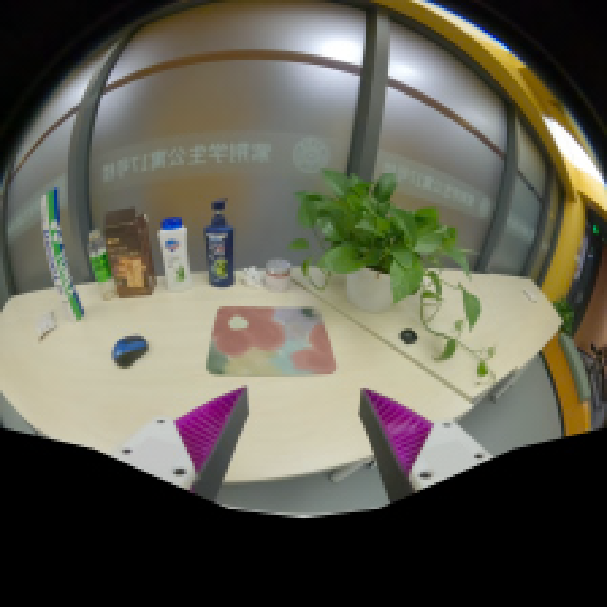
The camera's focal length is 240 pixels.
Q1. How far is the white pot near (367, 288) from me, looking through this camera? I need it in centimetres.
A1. 58.6

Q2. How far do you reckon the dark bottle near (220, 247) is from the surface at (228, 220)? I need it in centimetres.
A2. 20.2

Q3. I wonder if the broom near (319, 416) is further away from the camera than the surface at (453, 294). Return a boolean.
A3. not found

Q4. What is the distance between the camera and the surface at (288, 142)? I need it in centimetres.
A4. 61.0

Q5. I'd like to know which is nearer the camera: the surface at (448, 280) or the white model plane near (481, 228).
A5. not in view

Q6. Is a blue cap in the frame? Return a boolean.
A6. true

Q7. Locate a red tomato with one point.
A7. no red tomato in view

